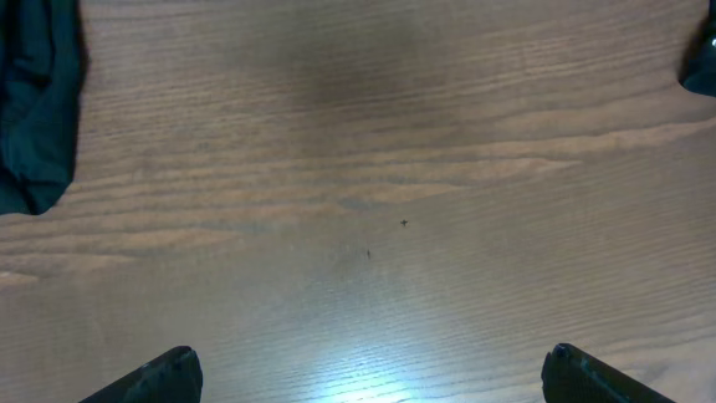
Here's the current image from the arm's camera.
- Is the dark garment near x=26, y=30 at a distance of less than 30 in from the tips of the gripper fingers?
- Yes
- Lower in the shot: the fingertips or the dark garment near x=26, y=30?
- The fingertips
